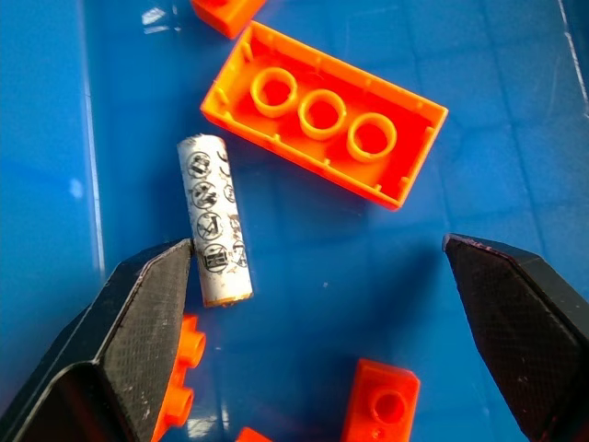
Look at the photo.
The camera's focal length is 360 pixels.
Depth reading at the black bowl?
No black bowl in view, so I can't say.
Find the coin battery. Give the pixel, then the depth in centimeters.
I can't find the coin battery in this picture.
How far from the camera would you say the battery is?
9.8cm.
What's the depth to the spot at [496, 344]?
7.8cm.
